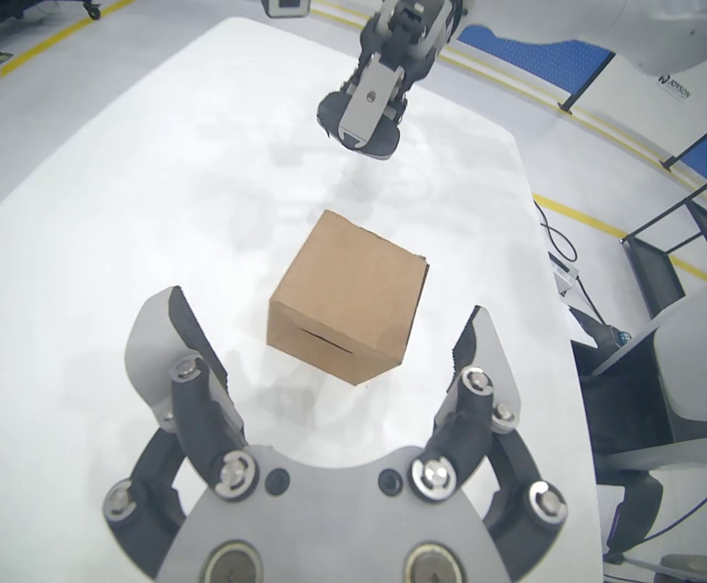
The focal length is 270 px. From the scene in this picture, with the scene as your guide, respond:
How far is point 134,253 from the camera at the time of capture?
0.213 m

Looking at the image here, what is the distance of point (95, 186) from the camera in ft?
0.755

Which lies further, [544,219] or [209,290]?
[544,219]

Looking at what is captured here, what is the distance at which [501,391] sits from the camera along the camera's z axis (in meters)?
0.083

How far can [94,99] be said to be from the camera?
112.2cm

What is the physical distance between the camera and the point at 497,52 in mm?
2140

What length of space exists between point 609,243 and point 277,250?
7.322 ft

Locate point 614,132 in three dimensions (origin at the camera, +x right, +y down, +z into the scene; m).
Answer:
(2.761, -1.634, 2.369)

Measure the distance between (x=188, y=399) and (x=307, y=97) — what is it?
0.446 meters

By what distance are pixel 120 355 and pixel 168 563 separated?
18.0cm

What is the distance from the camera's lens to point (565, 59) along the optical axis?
2.020 m

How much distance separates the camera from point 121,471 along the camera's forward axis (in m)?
0.150

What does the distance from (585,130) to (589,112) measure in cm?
16.7

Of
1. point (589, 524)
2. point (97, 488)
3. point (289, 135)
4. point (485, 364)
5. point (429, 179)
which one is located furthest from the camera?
point (429, 179)

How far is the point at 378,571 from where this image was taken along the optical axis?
4.5 cm

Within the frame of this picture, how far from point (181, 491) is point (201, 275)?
15.4cm

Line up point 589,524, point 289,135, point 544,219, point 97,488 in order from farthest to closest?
point 544,219, point 289,135, point 589,524, point 97,488

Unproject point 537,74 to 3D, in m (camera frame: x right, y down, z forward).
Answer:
(1.798, -2.005, 2.191)

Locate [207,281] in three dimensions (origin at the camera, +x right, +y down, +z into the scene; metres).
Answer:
(-0.109, -0.013, 0.220)

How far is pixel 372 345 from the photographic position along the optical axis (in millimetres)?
146

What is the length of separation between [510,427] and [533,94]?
3478 millimetres

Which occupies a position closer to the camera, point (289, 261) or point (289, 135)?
point (289, 261)
